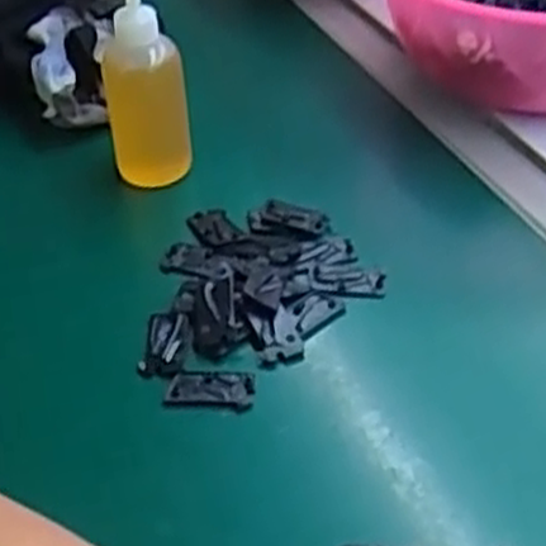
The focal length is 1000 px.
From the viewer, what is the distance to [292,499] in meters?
0.353

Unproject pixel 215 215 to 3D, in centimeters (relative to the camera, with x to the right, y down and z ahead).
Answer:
(-2.7, -2.7, 47.2)

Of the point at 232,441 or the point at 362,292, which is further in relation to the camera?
the point at 362,292

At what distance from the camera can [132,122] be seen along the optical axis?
1.564 feet

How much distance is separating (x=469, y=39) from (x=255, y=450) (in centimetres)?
21.7

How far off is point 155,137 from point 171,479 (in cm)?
18.6

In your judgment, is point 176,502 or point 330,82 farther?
point 330,82

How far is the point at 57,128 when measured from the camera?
0.533 metres

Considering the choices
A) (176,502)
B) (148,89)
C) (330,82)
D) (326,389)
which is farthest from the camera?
(330,82)

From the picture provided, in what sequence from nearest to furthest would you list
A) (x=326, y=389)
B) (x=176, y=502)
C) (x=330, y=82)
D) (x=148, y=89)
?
1. (x=176, y=502)
2. (x=326, y=389)
3. (x=148, y=89)
4. (x=330, y=82)

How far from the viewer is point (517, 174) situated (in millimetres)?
514

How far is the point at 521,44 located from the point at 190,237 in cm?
17.3

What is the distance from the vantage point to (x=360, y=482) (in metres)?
0.360

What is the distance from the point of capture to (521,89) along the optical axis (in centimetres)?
47.8

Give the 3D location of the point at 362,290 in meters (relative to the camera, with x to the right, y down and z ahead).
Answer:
(0.039, 0.008, 0.433)

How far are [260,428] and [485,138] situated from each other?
225 millimetres

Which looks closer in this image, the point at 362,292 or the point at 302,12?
the point at 362,292

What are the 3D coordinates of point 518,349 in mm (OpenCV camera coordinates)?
(101, 31, 416)

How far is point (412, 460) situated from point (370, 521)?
33 millimetres

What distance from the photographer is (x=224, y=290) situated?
419 mm

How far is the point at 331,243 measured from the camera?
1.483 ft

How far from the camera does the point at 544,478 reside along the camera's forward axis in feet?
1.165
